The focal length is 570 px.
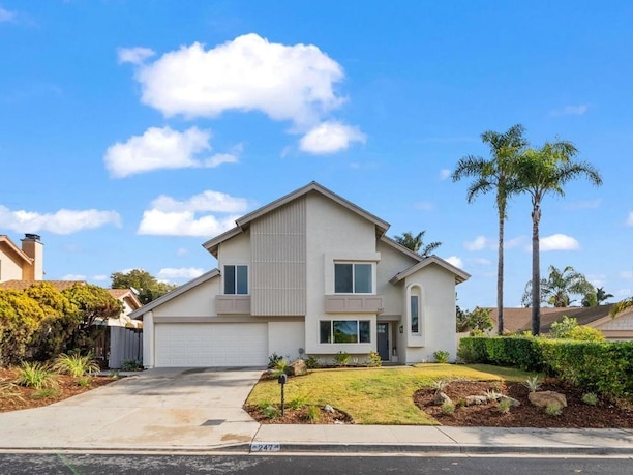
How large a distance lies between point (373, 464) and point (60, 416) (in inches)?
316

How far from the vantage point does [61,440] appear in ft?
36.6

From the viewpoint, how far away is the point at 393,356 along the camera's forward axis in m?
27.6

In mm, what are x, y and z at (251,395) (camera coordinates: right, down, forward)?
(-1876, 4594, 16652)

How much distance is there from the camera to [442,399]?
14.4 metres

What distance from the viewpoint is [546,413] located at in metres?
13.6

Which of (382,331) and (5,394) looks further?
(382,331)

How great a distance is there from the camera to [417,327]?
2570cm

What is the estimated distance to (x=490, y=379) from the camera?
57.6 ft

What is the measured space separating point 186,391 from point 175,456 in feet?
26.2

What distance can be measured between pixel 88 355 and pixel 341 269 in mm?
10990

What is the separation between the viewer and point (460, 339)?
2895cm

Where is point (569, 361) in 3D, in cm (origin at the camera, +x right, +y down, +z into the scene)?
(702, 345, 1594)

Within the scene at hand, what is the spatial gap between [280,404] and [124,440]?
4.13 metres

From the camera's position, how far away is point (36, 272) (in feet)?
126

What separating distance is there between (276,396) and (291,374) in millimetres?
5066

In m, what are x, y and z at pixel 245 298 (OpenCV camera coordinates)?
(-3.07, 2.65, 24.90)

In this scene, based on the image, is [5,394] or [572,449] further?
[5,394]

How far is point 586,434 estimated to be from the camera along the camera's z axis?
39.8 feet

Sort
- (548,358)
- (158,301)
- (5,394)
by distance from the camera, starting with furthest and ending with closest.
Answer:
(158,301) → (548,358) → (5,394)

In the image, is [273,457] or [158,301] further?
[158,301]

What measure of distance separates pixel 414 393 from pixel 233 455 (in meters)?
6.92

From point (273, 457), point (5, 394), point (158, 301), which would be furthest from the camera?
point (158, 301)
